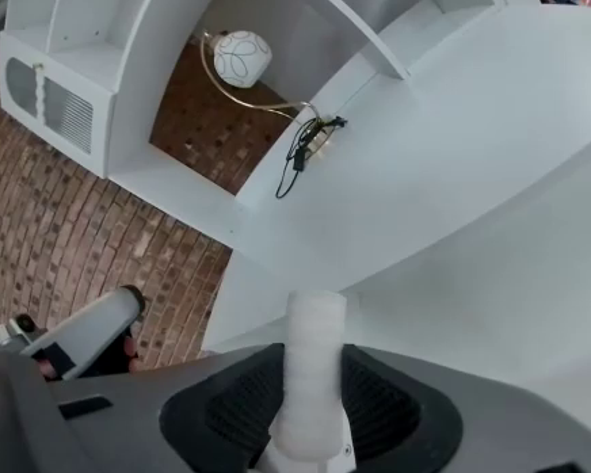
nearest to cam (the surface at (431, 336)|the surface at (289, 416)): surface at (289, 416)
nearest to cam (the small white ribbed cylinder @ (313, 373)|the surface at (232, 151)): small white ribbed cylinder @ (313, 373)
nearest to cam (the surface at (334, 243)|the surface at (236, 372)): surface at (236, 372)
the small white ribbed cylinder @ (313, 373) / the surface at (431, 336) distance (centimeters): 19.5
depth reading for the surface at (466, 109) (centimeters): 16.2
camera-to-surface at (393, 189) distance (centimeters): 20.7
